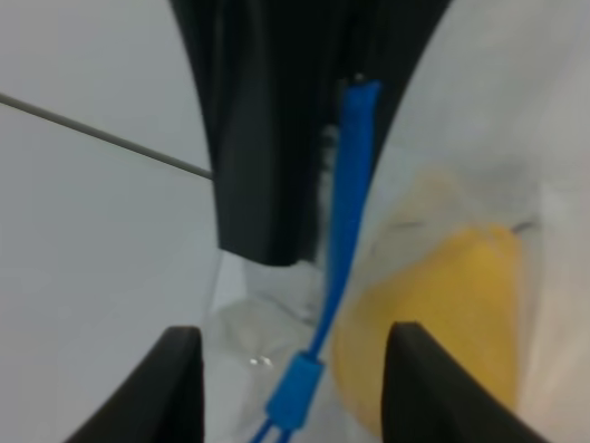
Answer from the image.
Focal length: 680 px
### Work out how far the spot at (168, 186) is from the camera's viewpoint. Give it in mm.
Approx. 473 mm

### From the camera's viewpoint, is the spot at (113, 118) closer in than the spot at (535, 68)? Write 1 for yes and 0 for no.
0

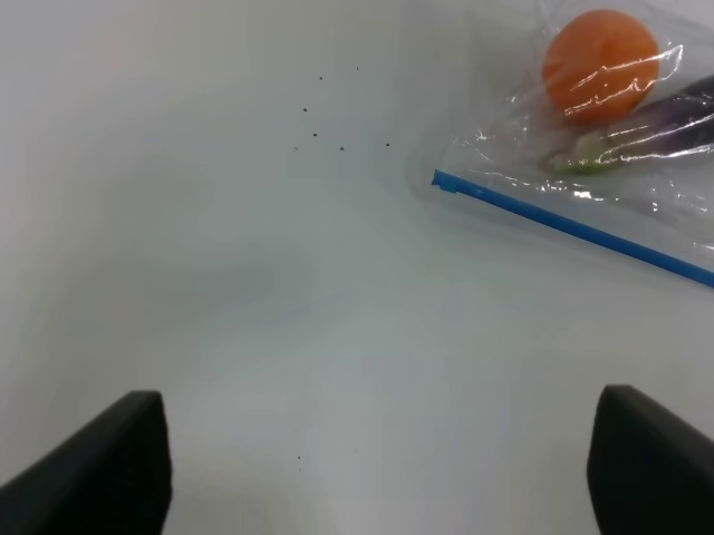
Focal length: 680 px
### Work out how far the spot at (538, 417) is from the camera's viewpoint. Give it in mm.
Approx. 382 mm

### From the camera's viewpoint, is the spot at (31, 303) closer in than the spot at (328, 142)? Write 1 for yes and 0 for no.
1

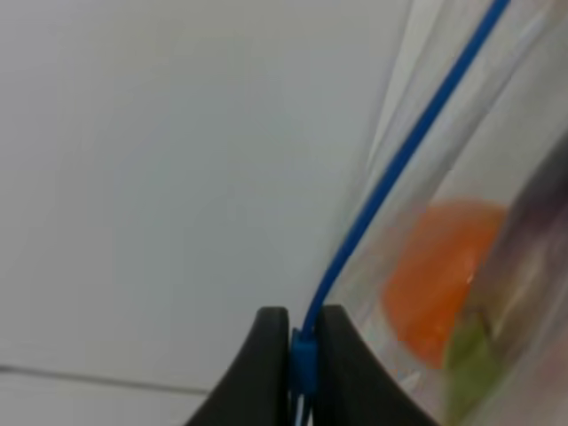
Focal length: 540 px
### Work out how far the spot at (128, 48) is from the camera's viewpoint. Give it in mm.
Approx. 333 mm

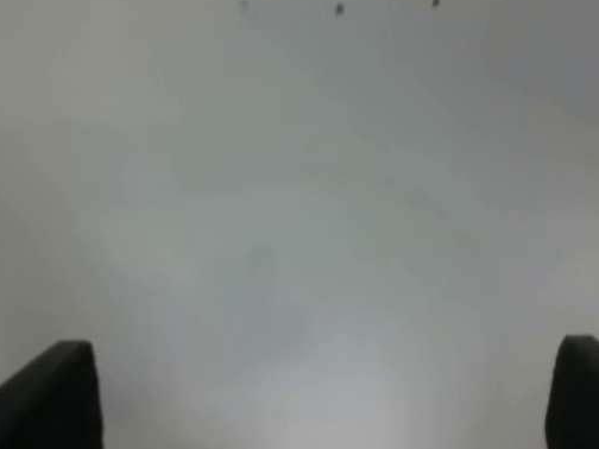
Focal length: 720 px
### Work out how far the spot at (133, 314) is from the camera's viewpoint. Give it in mm.
Approx. 263 mm

